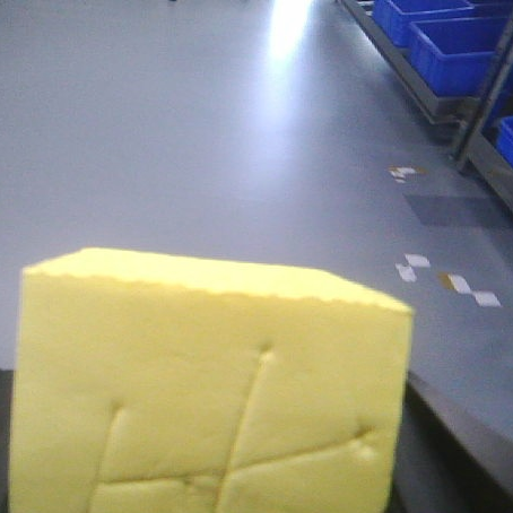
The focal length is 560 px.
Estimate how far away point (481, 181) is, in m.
2.036
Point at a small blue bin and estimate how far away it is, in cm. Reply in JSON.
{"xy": [393, 16], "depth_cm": 244.5}
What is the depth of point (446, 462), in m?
0.094
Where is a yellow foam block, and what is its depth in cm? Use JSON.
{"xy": [202, 400], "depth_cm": 9.3}
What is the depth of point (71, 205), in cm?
173.5
